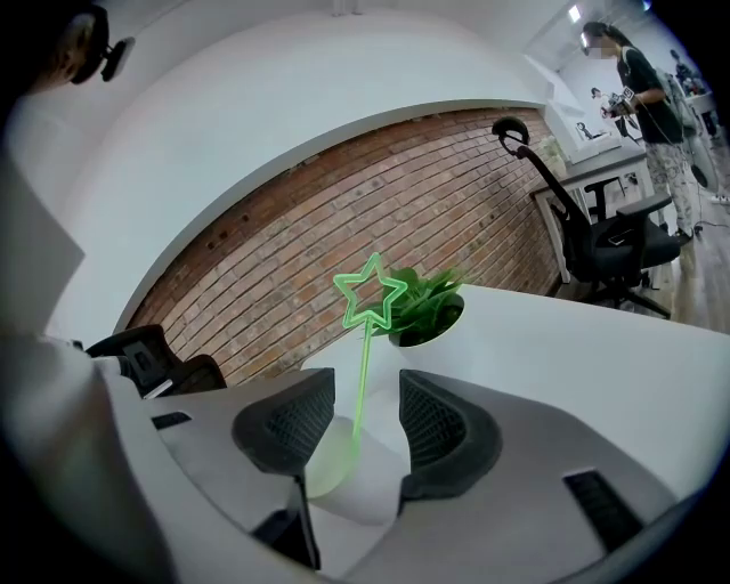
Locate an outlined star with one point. (371,293)
